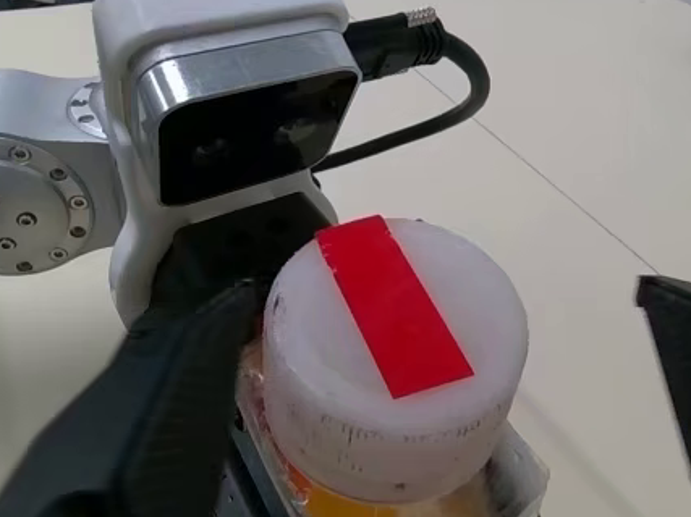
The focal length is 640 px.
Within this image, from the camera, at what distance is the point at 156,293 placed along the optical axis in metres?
0.167

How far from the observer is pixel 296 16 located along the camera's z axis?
0.392 feet

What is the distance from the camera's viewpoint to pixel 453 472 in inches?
3.66

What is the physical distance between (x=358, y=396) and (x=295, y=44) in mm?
68

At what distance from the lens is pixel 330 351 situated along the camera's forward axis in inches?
3.56

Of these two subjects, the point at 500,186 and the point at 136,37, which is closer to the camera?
the point at 136,37

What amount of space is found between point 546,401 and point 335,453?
221 mm

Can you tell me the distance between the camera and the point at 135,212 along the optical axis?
0.506 ft

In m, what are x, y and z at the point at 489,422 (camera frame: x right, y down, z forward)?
(0.020, 0.023, 0.088)

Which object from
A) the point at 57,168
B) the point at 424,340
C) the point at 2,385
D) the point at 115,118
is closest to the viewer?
the point at 424,340

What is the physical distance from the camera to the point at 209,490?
8.4 centimetres

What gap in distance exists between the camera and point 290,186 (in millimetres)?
162

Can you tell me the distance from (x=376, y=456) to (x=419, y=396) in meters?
0.010

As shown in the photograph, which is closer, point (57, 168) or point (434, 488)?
point (434, 488)

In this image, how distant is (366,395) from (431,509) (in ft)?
0.094

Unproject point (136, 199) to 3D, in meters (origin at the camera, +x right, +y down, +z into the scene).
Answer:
(-0.048, -0.014, 0.149)

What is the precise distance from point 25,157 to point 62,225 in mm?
26

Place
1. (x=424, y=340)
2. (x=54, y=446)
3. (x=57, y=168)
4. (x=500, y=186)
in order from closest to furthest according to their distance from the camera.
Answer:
1. (x=54, y=446)
2. (x=424, y=340)
3. (x=57, y=168)
4. (x=500, y=186)

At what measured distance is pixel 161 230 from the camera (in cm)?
15.5

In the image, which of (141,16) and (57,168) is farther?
(57,168)

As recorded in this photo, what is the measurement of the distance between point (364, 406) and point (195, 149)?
0.214ft

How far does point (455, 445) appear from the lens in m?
0.087

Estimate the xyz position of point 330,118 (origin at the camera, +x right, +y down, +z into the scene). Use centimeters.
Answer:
(-0.3, -3.0, 13.5)
